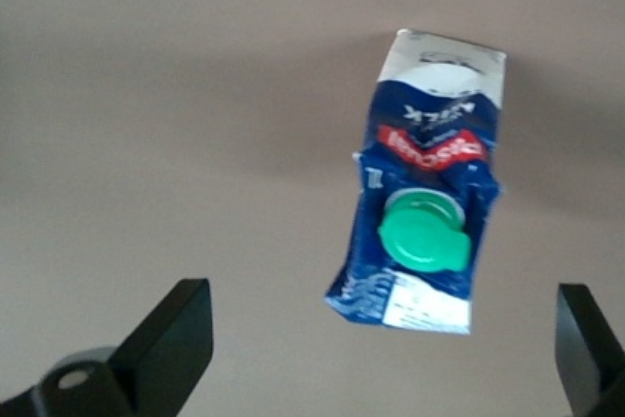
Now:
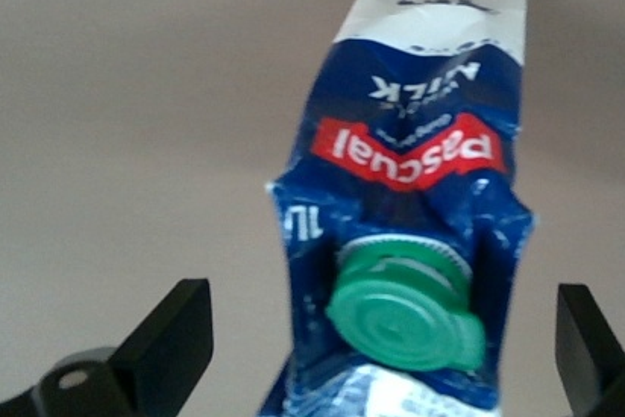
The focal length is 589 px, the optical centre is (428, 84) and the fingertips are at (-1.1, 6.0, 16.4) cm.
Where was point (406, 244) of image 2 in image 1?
[430, 194]
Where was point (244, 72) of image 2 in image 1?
[284, 96]
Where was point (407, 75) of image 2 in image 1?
[426, 106]
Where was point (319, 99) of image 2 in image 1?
[375, 113]
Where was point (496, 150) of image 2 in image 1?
[483, 151]
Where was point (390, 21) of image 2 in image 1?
[415, 72]
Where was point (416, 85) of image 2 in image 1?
[432, 113]
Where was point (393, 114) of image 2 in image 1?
[418, 128]
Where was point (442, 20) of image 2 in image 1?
[449, 74]
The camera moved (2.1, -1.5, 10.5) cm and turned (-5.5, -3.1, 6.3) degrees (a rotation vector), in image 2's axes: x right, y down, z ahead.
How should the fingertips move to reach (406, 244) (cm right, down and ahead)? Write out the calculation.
Match in image 1: (430, 194)
Lens distortion: small
With the camera's turn undone = (430, 194) rotated by (5.5, 3.1, -6.3) degrees = (470, 134)
Shift in y = 134 - 244 = -110 px
Pixels from centre = 134 - 84 = 50 px
Depth = (focal length * move down - pixels from centre * move ahead) / shift = (589 * (-1.5) - 50 * 10.5) / (-110) = (-883.5 - 525) / (-110) = -1408.5 / (-110) = 12.8 cm
Right of the camera = (x - centre x) * depth / focal length = (406 - 428) * 12.8 / 589 = -0.5 cm
Down from the camera = (y - centre y) * depth / focal length = (244 - 84) * 12.8 / 589 = 3.5 cm
From the fingertips = (right, down, depth) - fingertips = (-0.5, 3.5, 12.8) - (-1.1, 6.0, 16.4) = (0.6, -2.5, -3.6) cm
Would closing now pinch that exact spot? no
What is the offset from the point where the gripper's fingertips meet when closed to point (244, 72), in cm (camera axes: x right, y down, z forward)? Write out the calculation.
Match in image 1: (284, 96)
Lens distortion: small
With the camera's turn undone = (284, 96) rotated by (5.5, 3.1, -6.3) degrees = (316, 54)
Shift in x = 316 - 244 = 72 px
Pixels from centre = 316 - 428 = -112 px
Depth = (focal length * move right - pixels from centre * move ahead) / shift = (589 * 2.1 - (-112) * 10.5) / 72 = (1236.9 - (-1176)) / 72 = 2412.9 / 72 = 33.5 cm
Right of the camera = (x - centre x) * depth / focal length = (244 - 428) * 33.5 / 589 = -10.5 cm
Down from the camera = (y - centre y) * depth / focal length = (72 - 84) * 33.5 / 589 = -0.7 cm
From the fingertips = (right, down, depth) - fingertips = (-10.5, -0.7, 33.5) - (-1.1, 6.0, 16.4) = (-9.4, -6.7, 17.1) cm
Would closing now pinch that exact spot? no
